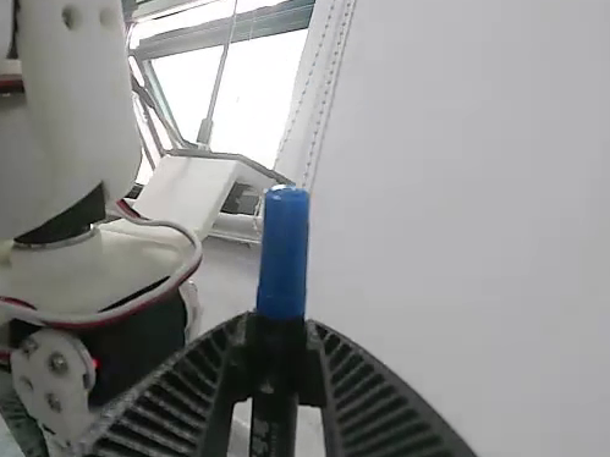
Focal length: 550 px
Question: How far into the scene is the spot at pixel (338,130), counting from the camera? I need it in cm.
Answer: The spot at pixel (338,130) sits about 57.8 cm away.

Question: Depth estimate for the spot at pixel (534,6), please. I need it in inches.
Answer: Roughly 18.7 in.

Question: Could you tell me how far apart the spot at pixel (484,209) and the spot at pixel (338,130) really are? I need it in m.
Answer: Estimated: 0.191 m.

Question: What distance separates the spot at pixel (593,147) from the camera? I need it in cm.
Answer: Estimated at 41.0 cm.

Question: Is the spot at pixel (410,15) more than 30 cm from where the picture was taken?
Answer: yes

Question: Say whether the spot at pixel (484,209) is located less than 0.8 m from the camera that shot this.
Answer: yes

